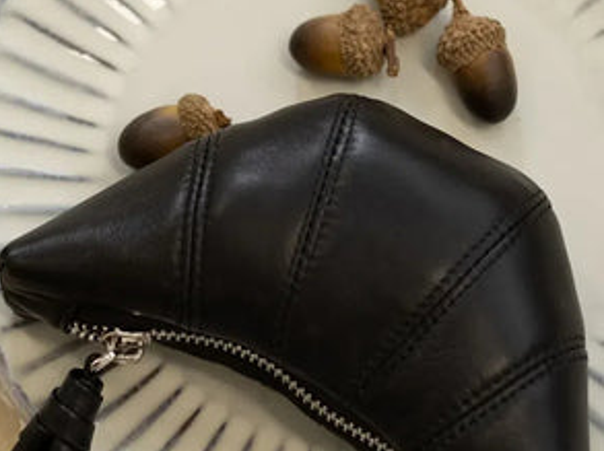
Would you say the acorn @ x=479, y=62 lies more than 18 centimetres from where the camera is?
Yes.
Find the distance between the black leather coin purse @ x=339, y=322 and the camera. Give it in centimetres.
39.9 centimetres.
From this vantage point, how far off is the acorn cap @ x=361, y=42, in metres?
0.438 metres.
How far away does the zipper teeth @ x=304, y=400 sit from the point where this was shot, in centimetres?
42.1 centimetres.
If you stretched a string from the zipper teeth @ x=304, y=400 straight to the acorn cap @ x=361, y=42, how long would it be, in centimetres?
8.7 centimetres.
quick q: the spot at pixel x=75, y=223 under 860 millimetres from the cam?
Yes.
